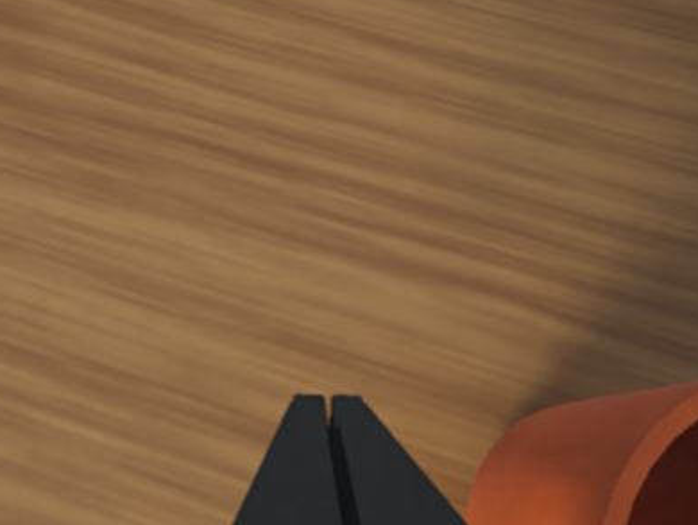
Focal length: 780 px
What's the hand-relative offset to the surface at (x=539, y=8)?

7.7 cm right, 10.1 cm up and 10.7 cm forward in the gripper frame.

